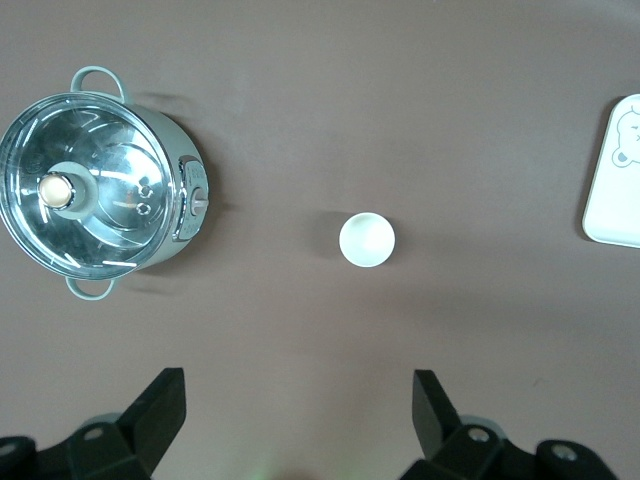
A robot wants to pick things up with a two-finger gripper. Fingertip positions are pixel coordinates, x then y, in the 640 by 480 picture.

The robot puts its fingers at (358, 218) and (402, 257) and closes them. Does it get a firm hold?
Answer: No

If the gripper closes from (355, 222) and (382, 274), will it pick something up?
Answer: No

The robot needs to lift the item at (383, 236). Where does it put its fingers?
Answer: [[337, 247], [394, 226]]

